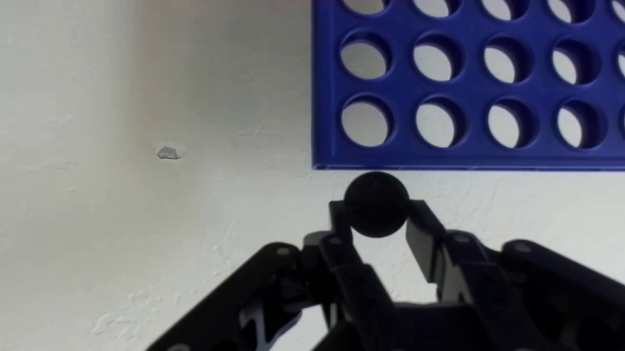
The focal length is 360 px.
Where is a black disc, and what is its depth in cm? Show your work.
Position in the image: (375, 202)
Edge pixels: (371, 172), (383, 237)
Span in the image = √((383 − 371)² + (237 − 172)²) = 66 px
True span ≈ 3.1 cm
Depth = focal length × true span ÷ span in the image = 360 × 3.1 ÷ 66 = 16.9 cm
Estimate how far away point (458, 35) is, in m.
0.171
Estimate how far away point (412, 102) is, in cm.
16.5
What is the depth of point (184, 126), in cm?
23.7
